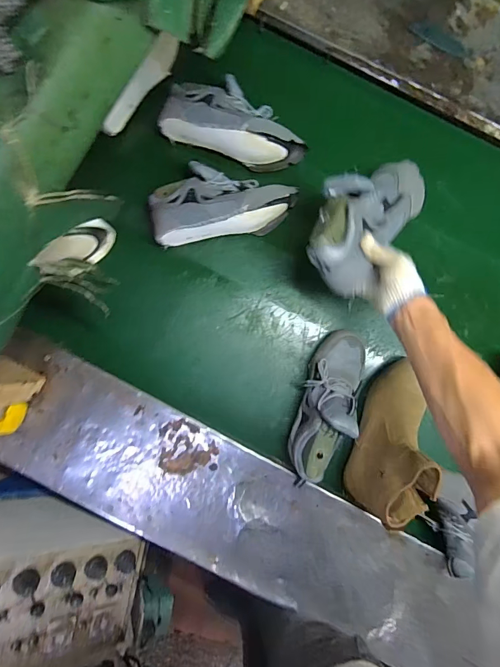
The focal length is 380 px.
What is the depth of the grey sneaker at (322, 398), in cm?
68.4
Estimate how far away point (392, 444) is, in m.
0.625
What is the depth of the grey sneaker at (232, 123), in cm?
73.1
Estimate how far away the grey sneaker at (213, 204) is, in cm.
72.7
